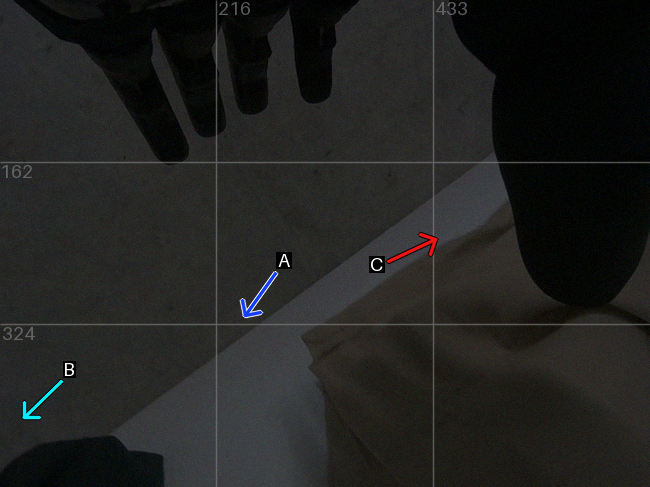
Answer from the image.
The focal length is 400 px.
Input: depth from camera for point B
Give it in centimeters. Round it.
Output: about 54 centimeters
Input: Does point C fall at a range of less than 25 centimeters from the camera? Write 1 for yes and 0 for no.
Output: 0
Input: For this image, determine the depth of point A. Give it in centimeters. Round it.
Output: about 63 centimeters
